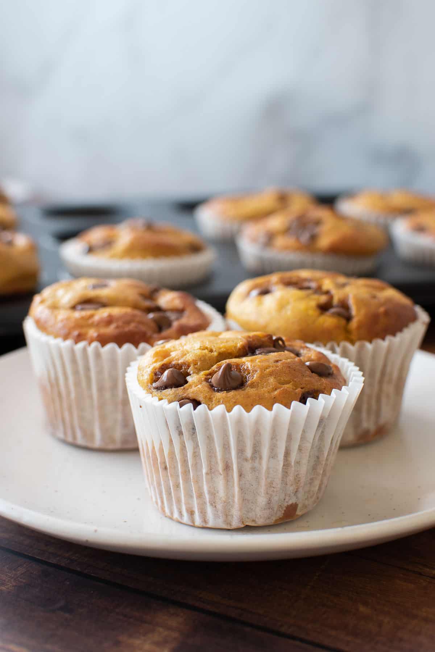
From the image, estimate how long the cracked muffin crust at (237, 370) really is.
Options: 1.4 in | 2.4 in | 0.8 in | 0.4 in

2.4 in

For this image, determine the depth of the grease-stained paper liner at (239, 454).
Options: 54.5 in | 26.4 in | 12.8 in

12.8 in

